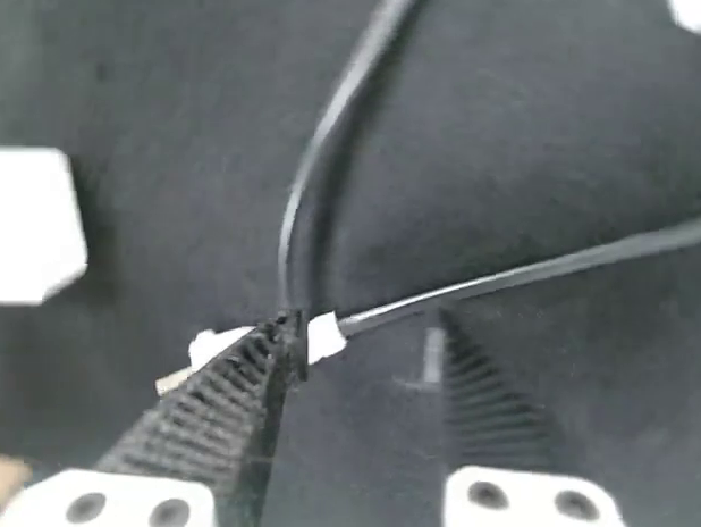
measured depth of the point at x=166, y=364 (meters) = 0.155
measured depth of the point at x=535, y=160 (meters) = 0.121
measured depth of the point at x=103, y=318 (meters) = 0.151
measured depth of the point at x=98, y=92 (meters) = 0.126
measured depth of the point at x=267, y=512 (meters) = 0.175
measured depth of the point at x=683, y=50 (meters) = 0.109
